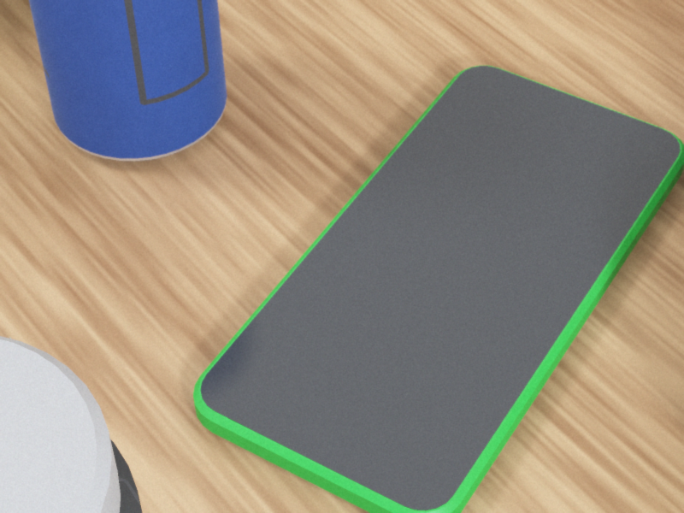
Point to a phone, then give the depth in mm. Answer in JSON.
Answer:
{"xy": [442, 294], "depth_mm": 398}

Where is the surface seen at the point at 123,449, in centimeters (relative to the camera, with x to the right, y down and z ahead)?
(-5.5, 4.8, 37.6)

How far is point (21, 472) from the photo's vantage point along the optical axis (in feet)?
0.748

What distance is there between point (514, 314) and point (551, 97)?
87mm

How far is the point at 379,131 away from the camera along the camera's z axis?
45.4cm

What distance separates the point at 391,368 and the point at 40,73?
0.547 ft

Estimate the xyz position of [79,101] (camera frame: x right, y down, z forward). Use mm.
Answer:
(-75, -44, 428)

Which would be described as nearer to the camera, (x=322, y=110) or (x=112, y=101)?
(x=112, y=101)

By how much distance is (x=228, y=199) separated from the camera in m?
0.435

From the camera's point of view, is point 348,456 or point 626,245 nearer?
point 348,456

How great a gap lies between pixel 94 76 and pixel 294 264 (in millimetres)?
77

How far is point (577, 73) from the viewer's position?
0.470m

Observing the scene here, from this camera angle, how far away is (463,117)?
0.445m

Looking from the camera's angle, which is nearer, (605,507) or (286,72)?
(605,507)

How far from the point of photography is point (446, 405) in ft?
1.224

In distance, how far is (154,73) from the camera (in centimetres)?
41.9

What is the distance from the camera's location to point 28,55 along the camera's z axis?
0.481 m

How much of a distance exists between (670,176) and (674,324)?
0.163 ft
